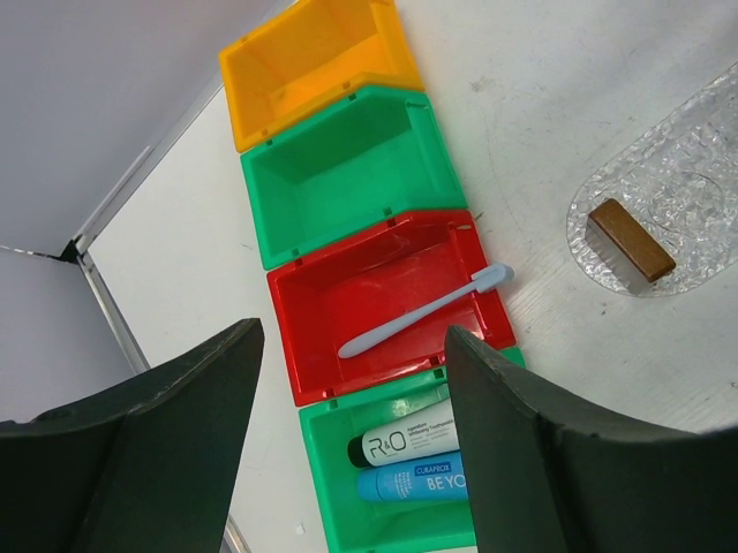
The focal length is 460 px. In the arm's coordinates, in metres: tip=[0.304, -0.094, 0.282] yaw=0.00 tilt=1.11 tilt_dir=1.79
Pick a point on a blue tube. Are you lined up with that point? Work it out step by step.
Blue tube: pixel (427, 478)
Spot straight below the gripper: (486, 353)
Offset right in the image ≈ -0.042 m
Offset up in the image ≈ -0.099 m
Image right, in the arm's axes = (cos(yaw), sin(yaw)) = (cos(0.00), sin(0.00)) = (1.000, 0.000)
Image up, in the arm's axes = (-sin(yaw), cos(yaw)) = (0.000, 1.000)
Move = offset right × image right + offset up × image up = -0.042 × (1.000, 0.000) + (-0.099) × (0.000, 1.000) = (-0.042, -0.099) m
Goal = tip + move = (0.304, -0.094) + (-0.042, -0.099) = (0.262, -0.193) m
Length of the move = √((-0.042)² + (-0.099)²) = 0.108 m
Lined up (within 0.02 m)? 0.108 ≥ 0.02, so no
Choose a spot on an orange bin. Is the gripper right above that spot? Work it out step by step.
Orange bin: pixel (326, 48)
Spot straight below the gripper: (486, 353)
Offset right in the image ≈ -0.151 m
Offset up in the image ≈ 0.319 m
Image right, in the arm's axes = (cos(yaw), sin(yaw)) = (cos(0.00), sin(0.00)) = (1.000, 0.000)
Image up, in the arm's axes = (-sin(yaw), cos(yaw)) = (0.000, 1.000)
Move = offset right × image right + offset up × image up = -0.151 × (1.000, 0.000) + 0.319 × (0.000, 1.000) = (-0.151, 0.319) m
Goal = tip + move = (0.304, -0.094) + (-0.151, 0.319) = (0.153, 0.225) m
Length of the move = √((-0.151)² + 0.319²) = 0.353 m
Lined up (within 0.02 m)? 0.353 ≥ 0.02, so no
